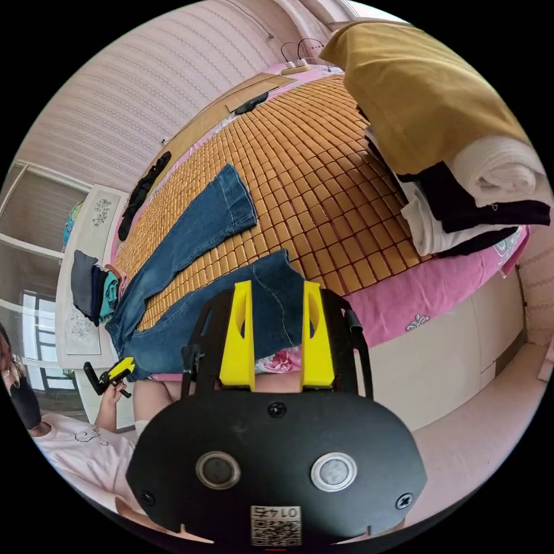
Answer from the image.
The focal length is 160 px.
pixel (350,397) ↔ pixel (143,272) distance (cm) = 71.9
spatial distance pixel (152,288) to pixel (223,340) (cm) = 54.4
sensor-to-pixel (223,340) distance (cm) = 7.5
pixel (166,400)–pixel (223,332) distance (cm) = 70.7
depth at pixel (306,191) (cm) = 25.8
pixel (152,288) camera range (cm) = 45.0
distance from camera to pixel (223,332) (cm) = 7.8
